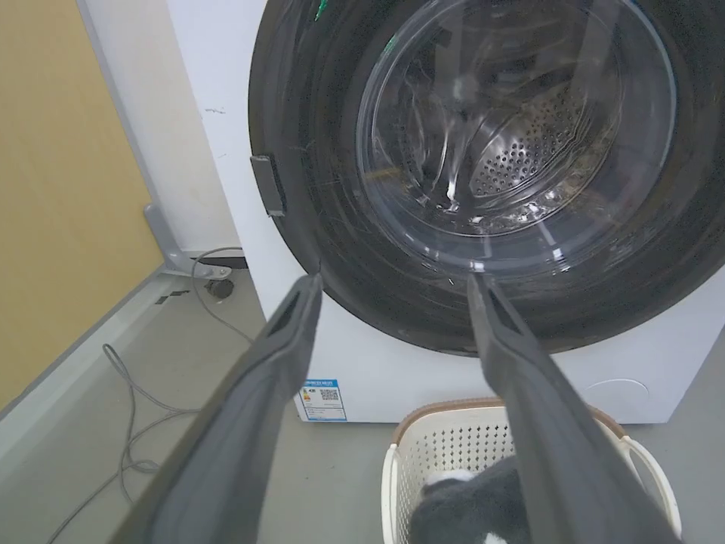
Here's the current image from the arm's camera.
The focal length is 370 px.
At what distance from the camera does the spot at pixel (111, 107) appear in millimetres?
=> 897
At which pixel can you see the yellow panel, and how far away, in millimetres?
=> (13, 190), 721 mm
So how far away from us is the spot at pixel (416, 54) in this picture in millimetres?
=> 334
